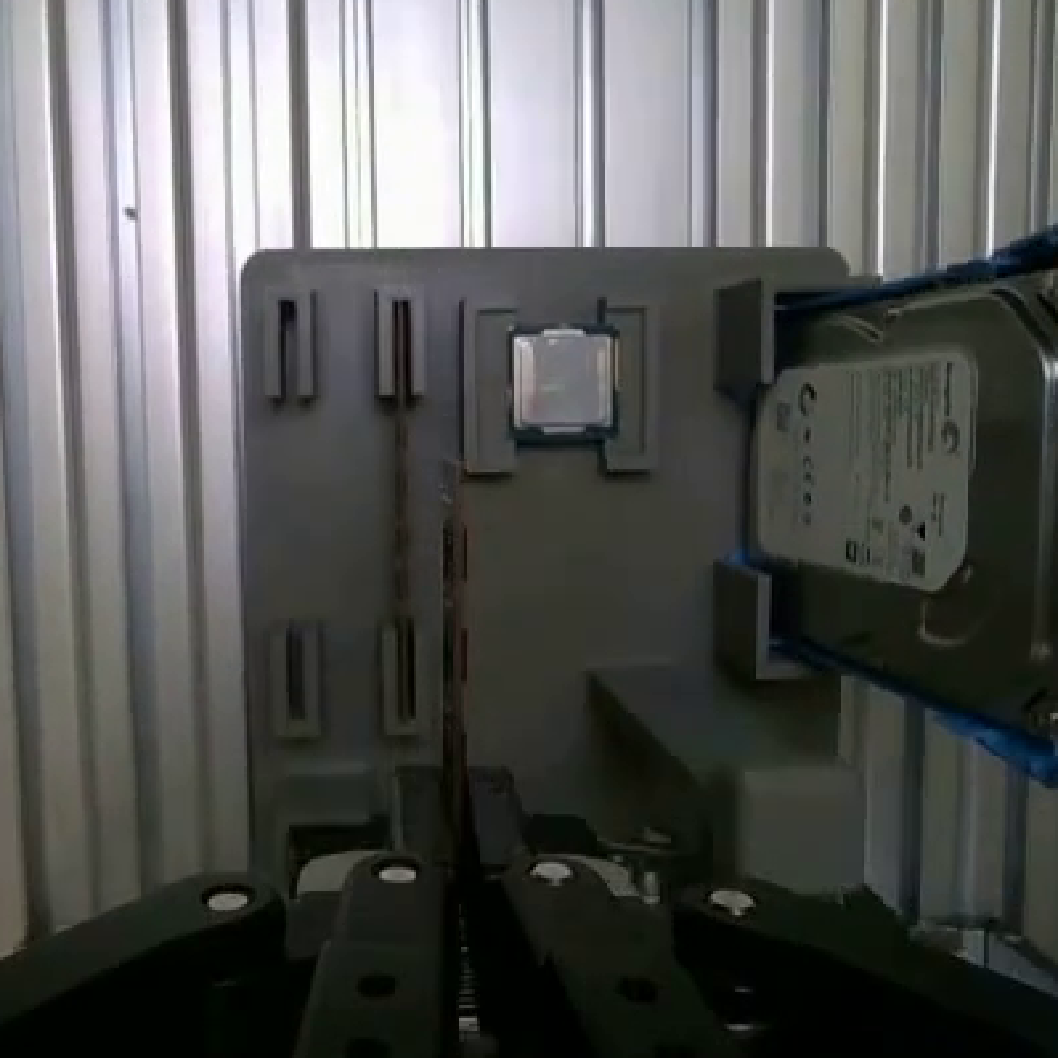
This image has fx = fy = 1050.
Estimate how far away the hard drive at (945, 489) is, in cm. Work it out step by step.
Physical size ≈ 10.0 cm
Edges: (934, 702), (956, 287)
Apparent size = √((956 − 934)² + (702 − 287)²) = 416 px
Depth = focal length × physical size / apparent size = 1050 × 10.0 / 416 = 25.2 cm
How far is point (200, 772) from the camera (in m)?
0.366
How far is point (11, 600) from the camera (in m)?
0.358
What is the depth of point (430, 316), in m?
0.344
